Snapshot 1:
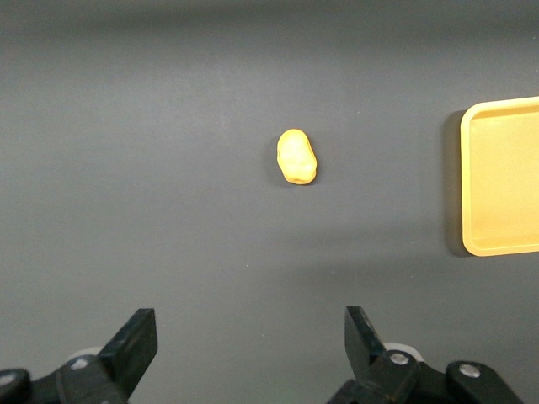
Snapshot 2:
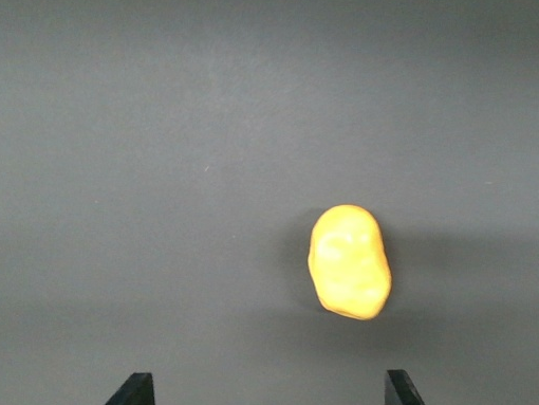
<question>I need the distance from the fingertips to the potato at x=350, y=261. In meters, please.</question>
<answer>0.171 meters from the fingertips.</answer>
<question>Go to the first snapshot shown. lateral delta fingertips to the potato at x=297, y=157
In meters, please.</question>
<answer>That's 0.052 meters to the right.</answer>
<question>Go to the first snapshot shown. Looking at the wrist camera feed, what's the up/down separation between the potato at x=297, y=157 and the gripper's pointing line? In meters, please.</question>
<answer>Approximately 0.109 meters up.</answer>
